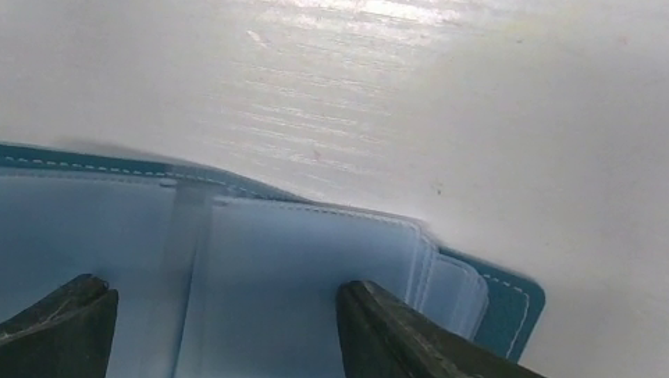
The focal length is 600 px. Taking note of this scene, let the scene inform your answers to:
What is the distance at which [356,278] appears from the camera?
15.5 centimetres

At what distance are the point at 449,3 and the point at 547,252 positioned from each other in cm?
6.2

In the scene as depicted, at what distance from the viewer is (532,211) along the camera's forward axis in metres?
0.149

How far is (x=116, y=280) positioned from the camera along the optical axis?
0.155 meters

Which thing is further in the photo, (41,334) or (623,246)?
(623,246)

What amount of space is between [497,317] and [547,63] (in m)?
0.061

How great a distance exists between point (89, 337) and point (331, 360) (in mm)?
66

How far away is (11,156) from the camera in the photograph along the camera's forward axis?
6.59 inches

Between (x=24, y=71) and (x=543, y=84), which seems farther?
(x=24, y=71)

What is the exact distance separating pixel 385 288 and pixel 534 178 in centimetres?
4.3

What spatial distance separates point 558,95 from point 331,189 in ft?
0.181

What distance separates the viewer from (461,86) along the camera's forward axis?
0.479 feet

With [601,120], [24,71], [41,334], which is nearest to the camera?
[41,334]

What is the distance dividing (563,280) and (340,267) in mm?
52

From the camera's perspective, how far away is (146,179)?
6.16 inches

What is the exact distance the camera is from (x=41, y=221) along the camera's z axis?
0.503 feet

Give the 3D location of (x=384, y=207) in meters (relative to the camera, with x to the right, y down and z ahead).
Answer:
(0.012, 0.005, 0.154)

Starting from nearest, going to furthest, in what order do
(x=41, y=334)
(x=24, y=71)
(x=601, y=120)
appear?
(x=41, y=334) → (x=601, y=120) → (x=24, y=71)

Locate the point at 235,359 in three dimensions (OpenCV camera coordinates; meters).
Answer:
(-0.028, 0.048, 0.164)

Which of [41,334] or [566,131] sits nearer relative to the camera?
[41,334]

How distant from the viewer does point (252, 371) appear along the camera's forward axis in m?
0.164

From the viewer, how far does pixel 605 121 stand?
0.468 ft

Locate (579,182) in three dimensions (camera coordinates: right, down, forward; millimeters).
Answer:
(54, -1, 146)
